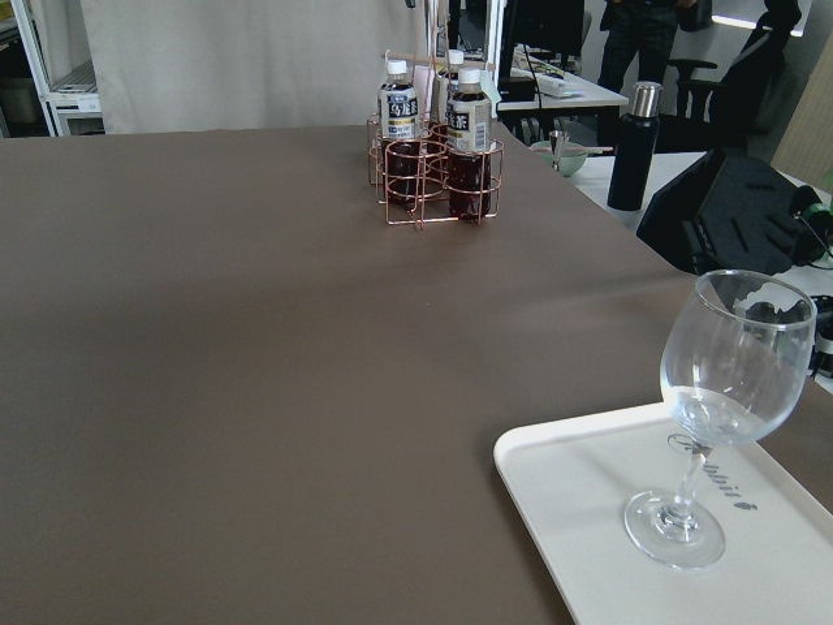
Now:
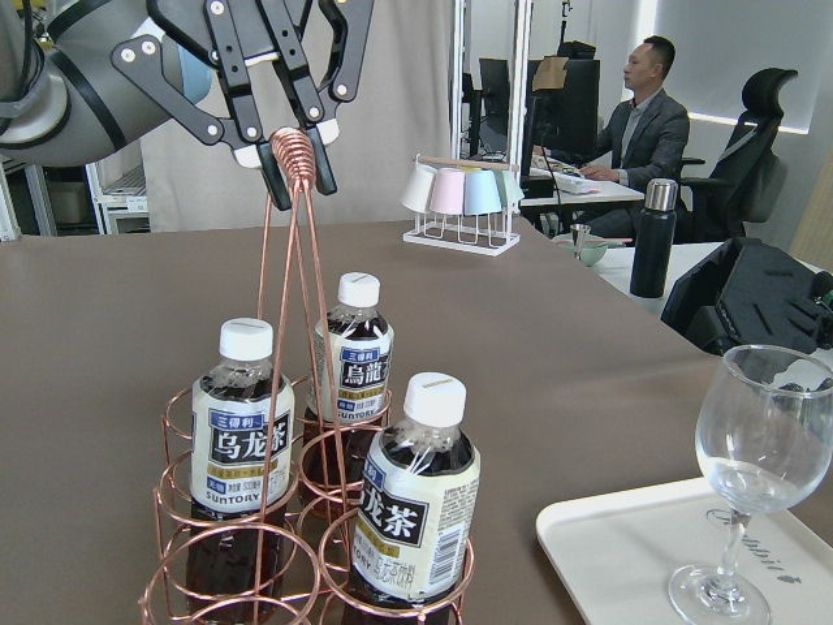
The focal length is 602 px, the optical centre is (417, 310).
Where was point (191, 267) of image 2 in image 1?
[143, 174]
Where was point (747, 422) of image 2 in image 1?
[716, 352]
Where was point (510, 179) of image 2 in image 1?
[487, 79]
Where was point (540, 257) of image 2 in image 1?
[516, 165]
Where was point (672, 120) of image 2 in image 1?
[663, 18]
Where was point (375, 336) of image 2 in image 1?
moved
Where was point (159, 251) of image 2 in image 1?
[108, 156]
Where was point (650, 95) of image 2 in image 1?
out of view
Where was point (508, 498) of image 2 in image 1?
[467, 422]
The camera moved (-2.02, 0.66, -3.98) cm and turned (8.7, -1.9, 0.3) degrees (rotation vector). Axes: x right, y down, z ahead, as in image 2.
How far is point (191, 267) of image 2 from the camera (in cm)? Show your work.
Same point in image 1: (143, 174)
Lens distortion: small
Corrected for the turn = (143, 174) rotated by (-8.7, 1.9, -0.3) degrees = (172, 270)
Disparity in x = 172 − 191 = -19 px
Pixels from centre = 172 − 417 = -245 px
Depth = (focal length × move right − pixels from centre × move ahead) / disparity = (602 × (-2.02) − (-245) × (-3.98)) / (-19) = (-1216.04 − 975.1) / (-19) = -2191.14 / (-19) = 115.3 cm
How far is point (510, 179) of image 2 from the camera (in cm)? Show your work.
Same point in image 1: (487, 79)
Lens distortion: small
Corrected for the turn = (487, 79) rotated by (-8.7, 1.9, -0.3) degrees = (503, 178)
Disparity in x = 503 − 510 = -7 px, too small to triangulate
Estimated depth ≈ 126.6 cm
